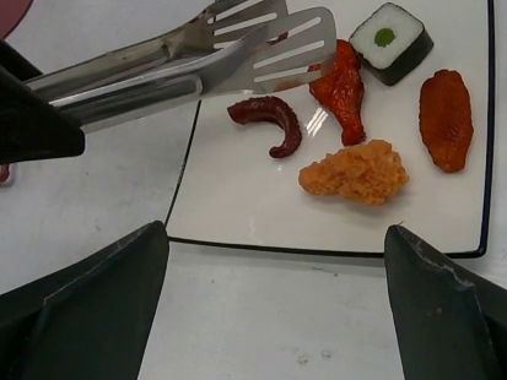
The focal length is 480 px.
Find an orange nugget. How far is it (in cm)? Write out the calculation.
Location: (446, 108)
Opposite edges: (420, 124), (470, 119)
Apparent span = √((470 − 420)² + (124 − 119)²) = 50 px
Physical span ≈ 2.9 cm
Depth = focal length × physical span / apparent span = 480 × 2.9 / 50 = 27.8 cm
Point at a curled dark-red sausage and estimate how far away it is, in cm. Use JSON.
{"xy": [268, 108], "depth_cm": 34.3}
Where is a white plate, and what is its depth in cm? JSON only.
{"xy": [238, 196], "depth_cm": 34.1}
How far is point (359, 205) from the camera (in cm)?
30.4
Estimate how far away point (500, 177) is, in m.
0.29
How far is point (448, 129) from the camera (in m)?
0.28
